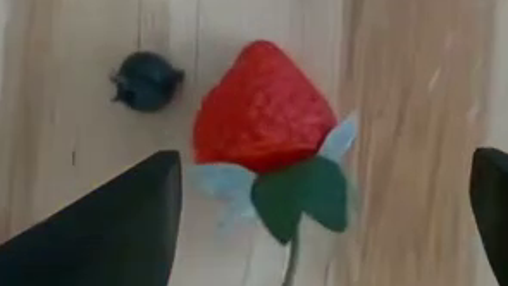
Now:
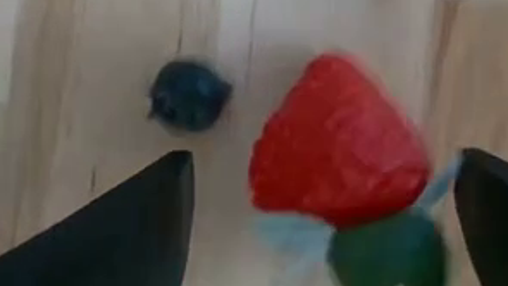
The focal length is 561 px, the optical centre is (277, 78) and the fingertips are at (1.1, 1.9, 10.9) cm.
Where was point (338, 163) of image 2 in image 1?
[258, 123]
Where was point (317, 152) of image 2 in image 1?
[243, 116]
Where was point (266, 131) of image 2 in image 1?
[204, 103]
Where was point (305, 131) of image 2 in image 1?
[234, 101]
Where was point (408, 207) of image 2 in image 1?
[315, 155]
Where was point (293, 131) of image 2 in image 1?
[226, 102]
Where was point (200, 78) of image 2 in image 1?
[155, 67]
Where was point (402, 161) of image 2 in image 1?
[310, 119]
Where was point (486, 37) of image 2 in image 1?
[388, 20]
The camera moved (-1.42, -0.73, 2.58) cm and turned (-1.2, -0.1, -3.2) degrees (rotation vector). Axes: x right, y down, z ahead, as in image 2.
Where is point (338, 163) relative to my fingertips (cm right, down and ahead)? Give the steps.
Same point in image 1: (258, 123)
Lens distortion: small
With the camera's turn undone = (258, 123) rotated by (1.2, 0.1, 3.2) degrees = (257, 110)
Shift in x = 257 - 338 = -81 px
Pixels from centre = 257 - 277 = -20 px
Depth = (focal length * move right - pixels from centre * move ahead) / shift = (561 * (-1.42) - (-20) * 2.58) / (-81) = (-796.62 - (-51.6)) / (-81) = -745.02 / (-81) = 9.2 cm
Right of the camera = (x - centre x) * depth / focal length = (338 - 277) * 9.2 / 561 = 1.0 cm
Down from the camera = (y - centre y) * depth / focal length = (163 - 78) * 9.2 / 561 = 1.4 cm
Offset = (right, down, depth) - fingertips = (1.0, 1.4, 9.2) - (1.1, 1.9, 10.9) = (-0.1, -0.5, -1.7) cm
Would the fingertips close on that exact spot? maybe
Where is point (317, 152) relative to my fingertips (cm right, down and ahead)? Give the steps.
Same point in image 1: (243, 116)
Lens distortion: small
With the camera's turn undone = (243, 116) rotated by (1.2, 0.1, 3.2) degrees = (242, 102)
Shift in x = 242 - 317 = -75 px
Pixels from centre = 242 - 277 = -35 px
Depth = (focal length * move right - pixels from centre * move ahead) / shift = (561 * (-1.42) - (-35) * 2.58) / (-75) = (-796.62 - (-90.3)) / (-75) = -706.32 / (-75) = 9.4 cm
Right of the camera = (x - centre x) * depth / focal length = (317 - 277) * 9.4 / 561 = 0.7 cm
Down from the camera = (y - centre y) * depth / focal length = (152 - 78) * 9.4 / 561 = 1.2 cm
Offset = (right, down, depth) - fingertips = (0.7, 1.2, 9.4) - (1.1, 1.9, 10.9) = (-0.4, -0.7, -1.5) cm
Would the fingertips close on that exact spot? maybe
